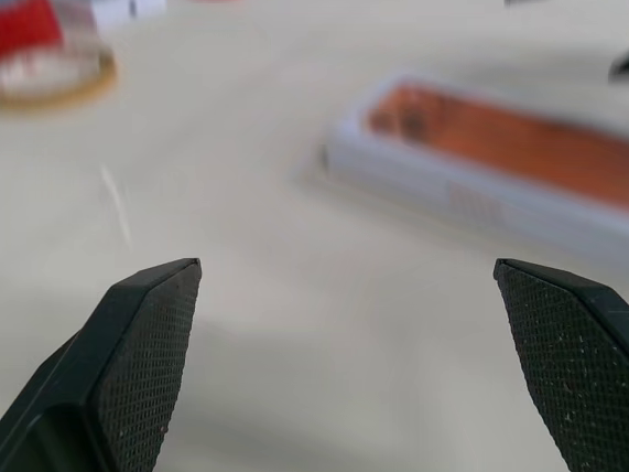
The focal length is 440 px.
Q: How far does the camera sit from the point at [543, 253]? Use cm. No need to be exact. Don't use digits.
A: twenty-two centimetres
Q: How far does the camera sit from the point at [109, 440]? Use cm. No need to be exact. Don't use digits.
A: six centimetres
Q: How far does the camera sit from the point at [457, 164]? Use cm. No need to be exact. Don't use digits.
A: twenty-four centimetres
